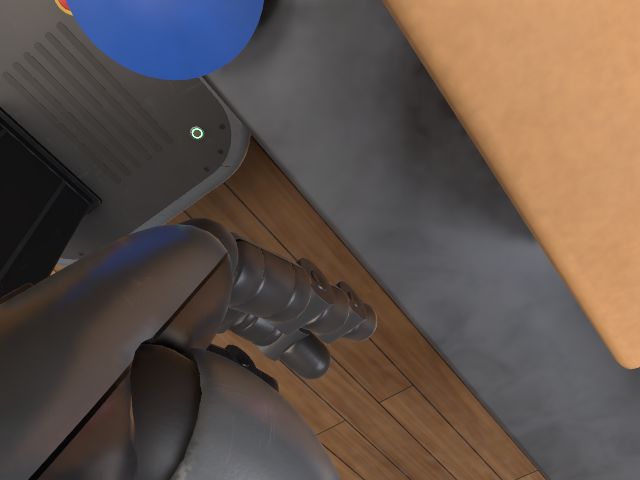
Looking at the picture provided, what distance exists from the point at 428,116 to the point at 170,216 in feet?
2.152

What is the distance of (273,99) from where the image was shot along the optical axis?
14.09 inches

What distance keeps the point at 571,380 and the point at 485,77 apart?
37.7 cm

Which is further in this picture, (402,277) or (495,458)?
(495,458)

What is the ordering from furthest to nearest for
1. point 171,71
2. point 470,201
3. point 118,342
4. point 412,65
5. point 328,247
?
1. point 328,247
2. point 470,201
3. point 412,65
4. point 171,71
5. point 118,342

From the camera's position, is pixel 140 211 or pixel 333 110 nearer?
pixel 333 110

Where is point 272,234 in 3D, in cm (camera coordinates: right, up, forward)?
(-10.3, 1.2, 126.3)

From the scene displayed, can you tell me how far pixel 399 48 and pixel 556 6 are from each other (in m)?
0.143

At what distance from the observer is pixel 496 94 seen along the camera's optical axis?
8.97 inches

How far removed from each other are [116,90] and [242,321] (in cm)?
72.2

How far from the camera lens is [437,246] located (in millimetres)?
425

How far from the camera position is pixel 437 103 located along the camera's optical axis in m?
0.365

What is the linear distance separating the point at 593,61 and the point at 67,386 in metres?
0.221

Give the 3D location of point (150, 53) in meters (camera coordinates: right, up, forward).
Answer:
(-0.088, 0.097, 0.301)

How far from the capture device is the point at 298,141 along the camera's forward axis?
1.227ft

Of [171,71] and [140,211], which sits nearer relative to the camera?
[171,71]

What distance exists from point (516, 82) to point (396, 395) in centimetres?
142.7

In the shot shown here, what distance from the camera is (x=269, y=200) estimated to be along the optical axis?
121.7 centimetres

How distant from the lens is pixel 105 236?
3.127 feet

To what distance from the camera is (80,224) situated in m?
0.938

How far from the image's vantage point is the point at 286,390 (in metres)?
1.531

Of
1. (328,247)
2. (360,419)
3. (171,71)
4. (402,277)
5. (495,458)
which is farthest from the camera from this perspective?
(495,458)

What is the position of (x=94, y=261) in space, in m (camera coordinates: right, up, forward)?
(-0.039, -0.004, 0.100)
